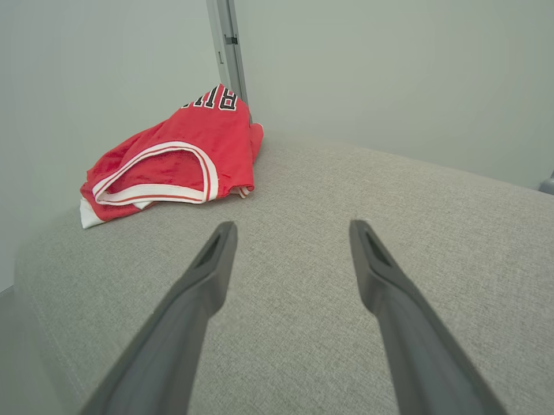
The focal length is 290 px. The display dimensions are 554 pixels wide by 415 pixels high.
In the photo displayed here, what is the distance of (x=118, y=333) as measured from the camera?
0.825 feet

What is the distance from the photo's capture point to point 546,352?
0.184m

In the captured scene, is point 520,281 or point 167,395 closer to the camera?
point 167,395

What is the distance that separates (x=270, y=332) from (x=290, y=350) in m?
0.021

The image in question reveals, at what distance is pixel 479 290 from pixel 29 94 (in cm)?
86.0

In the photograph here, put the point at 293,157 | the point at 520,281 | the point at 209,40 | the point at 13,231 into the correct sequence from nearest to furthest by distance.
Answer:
the point at 520,281 < the point at 293,157 < the point at 13,231 < the point at 209,40

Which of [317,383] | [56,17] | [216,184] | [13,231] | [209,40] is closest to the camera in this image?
[317,383]

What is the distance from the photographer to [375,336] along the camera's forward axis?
0.209 meters

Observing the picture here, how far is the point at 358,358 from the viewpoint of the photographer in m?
0.200

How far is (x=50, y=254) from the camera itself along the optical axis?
1.148 ft

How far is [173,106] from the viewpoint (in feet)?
2.810

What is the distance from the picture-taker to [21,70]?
22.87 inches

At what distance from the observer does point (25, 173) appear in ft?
2.116

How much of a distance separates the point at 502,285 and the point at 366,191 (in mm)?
171

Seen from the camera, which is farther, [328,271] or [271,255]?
[271,255]

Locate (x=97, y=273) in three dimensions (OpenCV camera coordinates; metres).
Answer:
(-0.193, 0.072, 0.308)

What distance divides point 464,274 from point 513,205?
0.151m

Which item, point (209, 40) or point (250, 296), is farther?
point (209, 40)

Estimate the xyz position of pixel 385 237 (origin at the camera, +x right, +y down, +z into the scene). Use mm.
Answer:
(111, 30, 286)

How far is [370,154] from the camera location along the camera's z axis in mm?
471

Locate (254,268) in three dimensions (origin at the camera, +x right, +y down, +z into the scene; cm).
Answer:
(-2.1, 5.9, 27.8)

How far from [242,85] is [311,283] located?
98.9 cm

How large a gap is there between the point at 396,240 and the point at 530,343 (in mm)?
127
